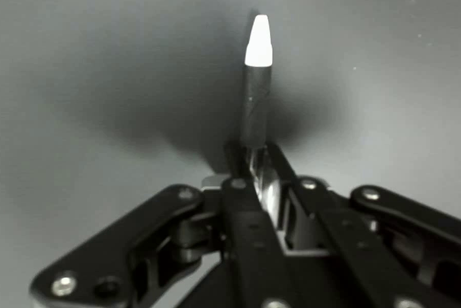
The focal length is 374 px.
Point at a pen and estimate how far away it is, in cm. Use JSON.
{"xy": [257, 103], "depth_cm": 16.1}
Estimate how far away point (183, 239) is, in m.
0.119
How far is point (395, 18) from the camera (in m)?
0.154
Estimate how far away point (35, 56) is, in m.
0.157
